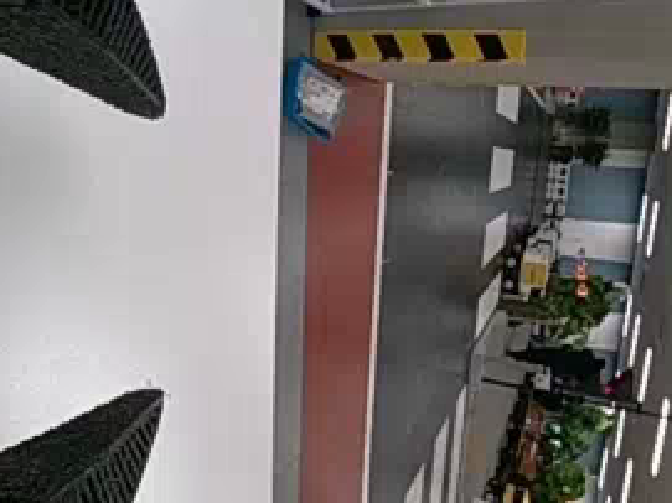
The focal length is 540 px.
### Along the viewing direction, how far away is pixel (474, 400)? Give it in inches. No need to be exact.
267 inches

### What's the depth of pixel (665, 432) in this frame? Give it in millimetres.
7213 millimetres

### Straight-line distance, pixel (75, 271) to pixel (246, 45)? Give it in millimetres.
191 millimetres

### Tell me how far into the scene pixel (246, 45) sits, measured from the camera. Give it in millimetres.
372 millimetres

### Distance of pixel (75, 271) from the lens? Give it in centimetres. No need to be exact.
28 centimetres

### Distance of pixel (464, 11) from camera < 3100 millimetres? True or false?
True

